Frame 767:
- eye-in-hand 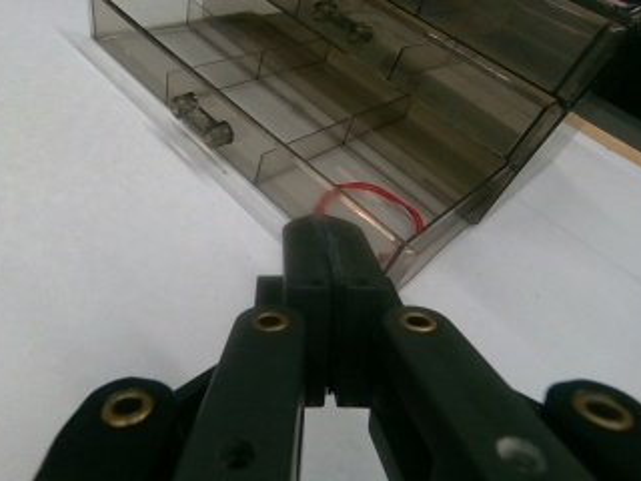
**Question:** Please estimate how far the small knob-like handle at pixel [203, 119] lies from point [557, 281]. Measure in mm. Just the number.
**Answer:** 188

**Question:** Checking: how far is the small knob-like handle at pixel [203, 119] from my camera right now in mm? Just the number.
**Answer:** 196

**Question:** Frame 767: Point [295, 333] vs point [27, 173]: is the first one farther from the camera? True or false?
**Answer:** false

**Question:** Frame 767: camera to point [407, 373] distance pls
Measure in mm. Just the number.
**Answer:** 63

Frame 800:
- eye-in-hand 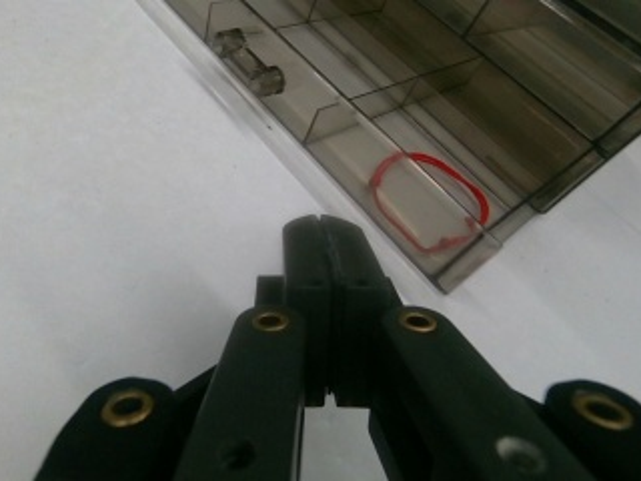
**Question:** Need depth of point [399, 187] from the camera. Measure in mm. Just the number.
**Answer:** 150

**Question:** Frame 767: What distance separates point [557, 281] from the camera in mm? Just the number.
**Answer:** 224

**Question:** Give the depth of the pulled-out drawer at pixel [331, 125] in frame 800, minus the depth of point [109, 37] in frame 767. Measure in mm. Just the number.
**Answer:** -72

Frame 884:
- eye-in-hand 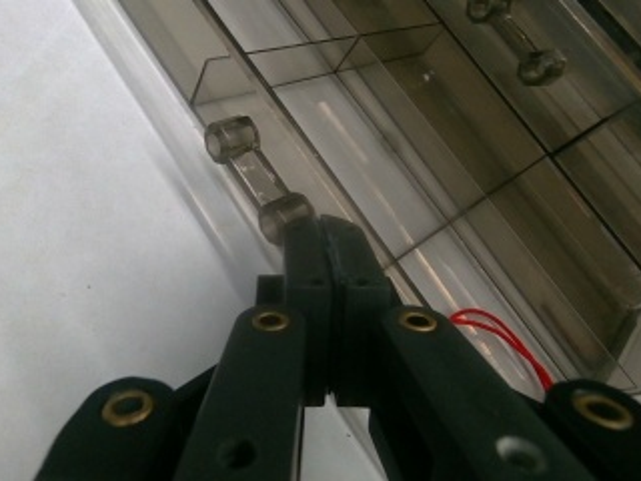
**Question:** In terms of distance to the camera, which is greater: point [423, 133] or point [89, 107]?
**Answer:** point [423, 133]

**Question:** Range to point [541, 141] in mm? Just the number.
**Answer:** 147

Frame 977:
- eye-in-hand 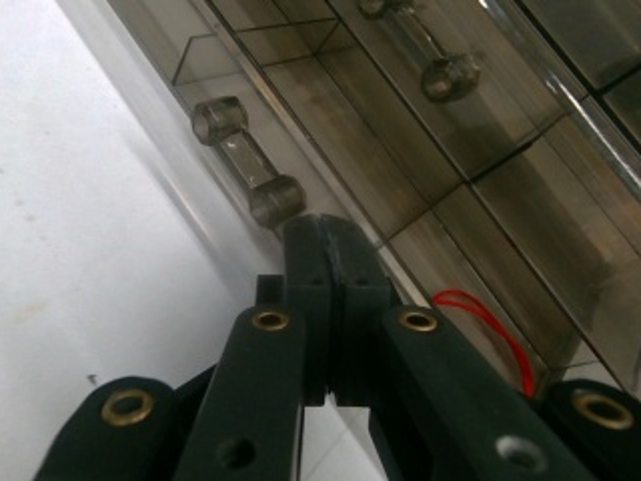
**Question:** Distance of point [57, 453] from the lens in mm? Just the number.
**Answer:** 47

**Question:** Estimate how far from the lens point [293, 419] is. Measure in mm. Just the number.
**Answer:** 51

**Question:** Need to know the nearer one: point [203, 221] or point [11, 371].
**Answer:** point [11, 371]

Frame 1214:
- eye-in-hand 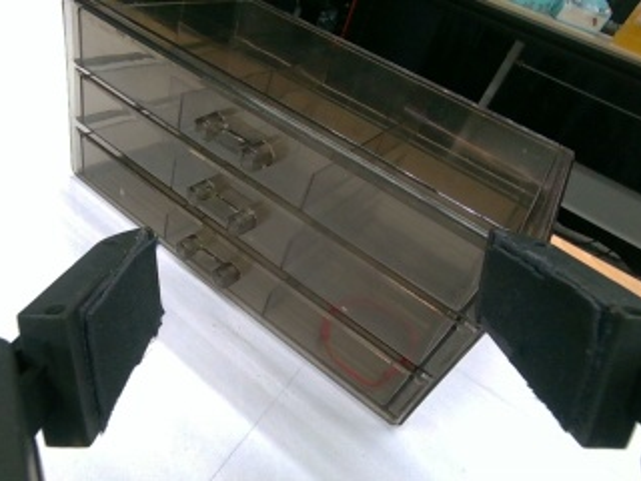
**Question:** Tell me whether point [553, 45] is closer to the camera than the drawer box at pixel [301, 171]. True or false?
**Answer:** false

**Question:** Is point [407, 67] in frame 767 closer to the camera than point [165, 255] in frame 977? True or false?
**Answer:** false

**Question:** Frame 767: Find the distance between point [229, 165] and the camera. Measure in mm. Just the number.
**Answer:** 205

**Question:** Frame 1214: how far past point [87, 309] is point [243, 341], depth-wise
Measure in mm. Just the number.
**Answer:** 141

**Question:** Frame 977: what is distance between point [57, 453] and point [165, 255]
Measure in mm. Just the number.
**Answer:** 60

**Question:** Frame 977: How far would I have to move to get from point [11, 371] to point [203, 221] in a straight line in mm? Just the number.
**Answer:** 54

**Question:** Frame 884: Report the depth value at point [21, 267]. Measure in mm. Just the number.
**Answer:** 84

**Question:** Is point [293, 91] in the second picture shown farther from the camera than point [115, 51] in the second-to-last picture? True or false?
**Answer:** true

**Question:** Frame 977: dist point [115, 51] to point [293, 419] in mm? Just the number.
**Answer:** 117

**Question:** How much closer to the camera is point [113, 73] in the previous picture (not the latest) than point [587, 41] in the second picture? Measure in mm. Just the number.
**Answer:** 55

